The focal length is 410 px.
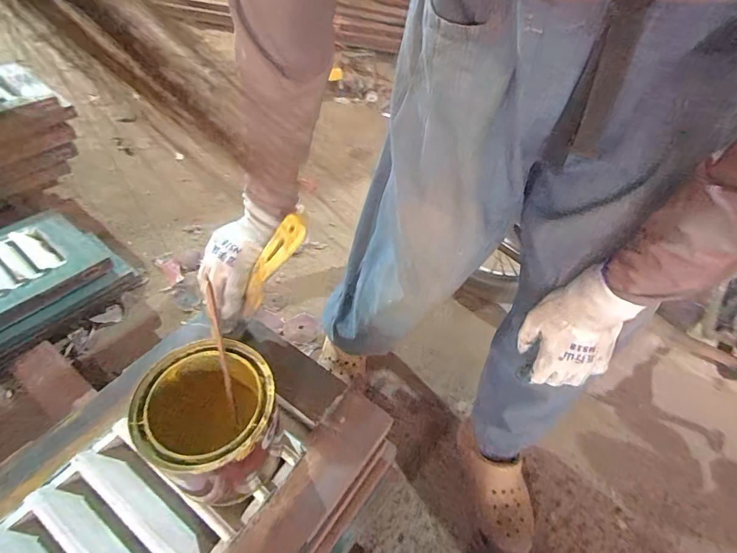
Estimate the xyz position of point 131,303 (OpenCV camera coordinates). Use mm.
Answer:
(-597, 68, 1027)

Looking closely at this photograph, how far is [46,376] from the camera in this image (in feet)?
2.78

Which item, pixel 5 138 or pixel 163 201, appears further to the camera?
pixel 163 201

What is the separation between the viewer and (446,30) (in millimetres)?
395

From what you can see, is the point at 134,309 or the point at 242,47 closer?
the point at 242,47

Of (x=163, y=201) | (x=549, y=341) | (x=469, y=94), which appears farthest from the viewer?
(x=163, y=201)

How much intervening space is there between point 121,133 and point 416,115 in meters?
1.43

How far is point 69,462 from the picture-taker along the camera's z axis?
39.8 cm

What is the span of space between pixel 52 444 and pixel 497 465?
26.28 inches

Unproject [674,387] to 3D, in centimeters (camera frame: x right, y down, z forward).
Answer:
(73.5, 26.7, 97.6)

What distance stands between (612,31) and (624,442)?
0.88m

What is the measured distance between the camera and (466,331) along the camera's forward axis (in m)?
1.00

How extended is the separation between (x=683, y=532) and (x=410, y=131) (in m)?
0.92

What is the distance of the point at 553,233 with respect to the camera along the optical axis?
47.9 centimetres

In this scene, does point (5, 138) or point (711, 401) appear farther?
point (5, 138)

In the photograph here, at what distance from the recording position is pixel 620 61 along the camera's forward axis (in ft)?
1.11

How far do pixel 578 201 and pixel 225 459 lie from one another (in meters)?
0.43

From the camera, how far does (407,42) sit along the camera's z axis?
0.45 metres

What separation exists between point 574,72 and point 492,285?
710 mm

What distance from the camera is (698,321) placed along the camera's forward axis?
32.80 inches

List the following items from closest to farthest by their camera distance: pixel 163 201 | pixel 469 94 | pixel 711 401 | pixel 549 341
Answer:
pixel 469 94 < pixel 549 341 < pixel 711 401 < pixel 163 201

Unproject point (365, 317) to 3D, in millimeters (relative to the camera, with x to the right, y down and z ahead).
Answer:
(-5, 66, 661)

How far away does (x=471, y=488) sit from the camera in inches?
31.05
